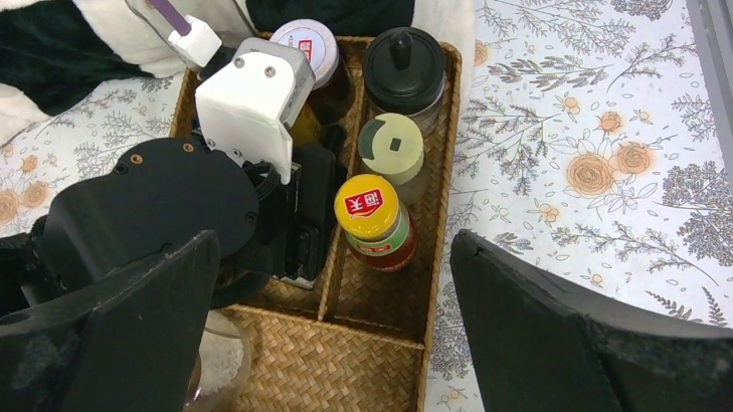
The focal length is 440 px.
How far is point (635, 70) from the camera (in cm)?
40.8
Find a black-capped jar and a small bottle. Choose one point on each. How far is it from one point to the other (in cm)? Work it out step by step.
Black-capped jar: pixel (403, 57), depth ≈ 30.8 cm
Small bottle: pixel (305, 35), depth ≈ 35.6 cm
Difference across the image ≈ 8.0 cm
Depth difference = 35.6 - 30.8 = 4.8 cm
Distance = √(difference across the image² + depth difference²) = √(8.0² + 4.8²) = 9.3 cm
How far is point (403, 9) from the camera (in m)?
0.38
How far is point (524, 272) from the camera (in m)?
0.10
